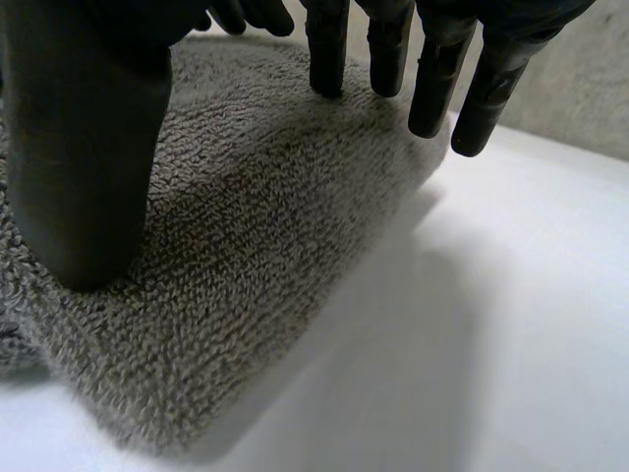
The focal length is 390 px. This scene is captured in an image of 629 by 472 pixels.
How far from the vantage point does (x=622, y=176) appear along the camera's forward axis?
0.45 metres

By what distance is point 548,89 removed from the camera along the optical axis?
0.53 meters

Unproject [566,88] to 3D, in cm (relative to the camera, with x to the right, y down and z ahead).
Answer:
(34.2, -19.2, 51.3)

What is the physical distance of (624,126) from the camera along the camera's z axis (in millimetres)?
487

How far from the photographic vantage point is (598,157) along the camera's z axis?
0.49m

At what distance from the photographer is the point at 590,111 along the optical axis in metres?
0.51

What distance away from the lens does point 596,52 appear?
1.586 ft

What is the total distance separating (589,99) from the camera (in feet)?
1.65

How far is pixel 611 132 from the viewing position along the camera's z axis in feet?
1.63

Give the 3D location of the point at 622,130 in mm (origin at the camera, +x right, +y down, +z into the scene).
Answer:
(398, -131, 490)

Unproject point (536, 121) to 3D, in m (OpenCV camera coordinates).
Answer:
(0.320, -0.158, 0.546)

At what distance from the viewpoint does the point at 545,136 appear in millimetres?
543
